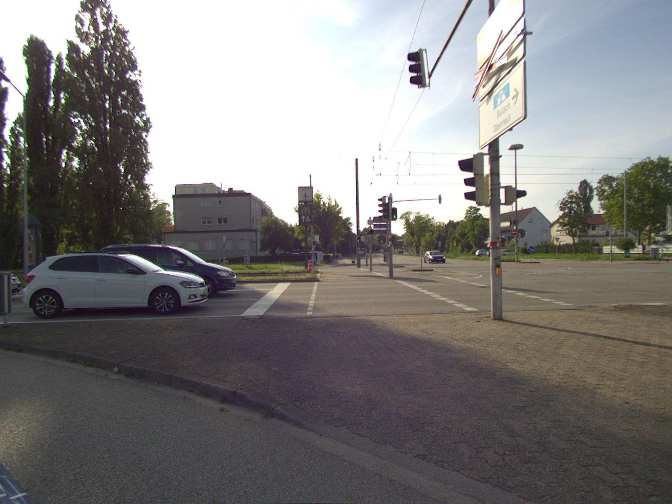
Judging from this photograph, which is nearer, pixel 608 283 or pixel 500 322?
pixel 500 322

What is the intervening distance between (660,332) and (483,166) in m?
3.86

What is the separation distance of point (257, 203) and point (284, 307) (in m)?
70.7

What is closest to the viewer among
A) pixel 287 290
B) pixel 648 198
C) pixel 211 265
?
pixel 211 265

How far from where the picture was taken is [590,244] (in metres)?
77.7

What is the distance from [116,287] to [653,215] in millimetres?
76537

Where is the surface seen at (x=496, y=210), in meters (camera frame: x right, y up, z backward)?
(3.03, 0.76, -8.10)

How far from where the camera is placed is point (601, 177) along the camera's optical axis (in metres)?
69.8

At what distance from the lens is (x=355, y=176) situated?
38.7 m

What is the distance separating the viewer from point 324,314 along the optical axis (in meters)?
9.30

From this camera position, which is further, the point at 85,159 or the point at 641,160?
the point at 641,160

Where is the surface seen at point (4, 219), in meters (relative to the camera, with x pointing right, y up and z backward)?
(-41.47, 4.02, -50.49)

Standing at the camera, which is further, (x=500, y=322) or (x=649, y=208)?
(x=649, y=208)

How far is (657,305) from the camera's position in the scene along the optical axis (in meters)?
10.2

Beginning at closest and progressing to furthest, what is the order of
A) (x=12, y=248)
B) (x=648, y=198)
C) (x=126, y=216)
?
(x=126, y=216) < (x=12, y=248) < (x=648, y=198)

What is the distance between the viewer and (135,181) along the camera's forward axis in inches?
1806

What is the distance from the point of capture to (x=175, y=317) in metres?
9.33

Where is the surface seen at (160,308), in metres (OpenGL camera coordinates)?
(-4.01, -1.25, -9.39)

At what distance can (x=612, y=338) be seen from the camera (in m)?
6.44

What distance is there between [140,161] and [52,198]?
39.2 feet

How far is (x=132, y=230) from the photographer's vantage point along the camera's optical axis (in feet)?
152

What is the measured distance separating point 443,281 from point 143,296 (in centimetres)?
1257

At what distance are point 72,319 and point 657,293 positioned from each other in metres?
15.5
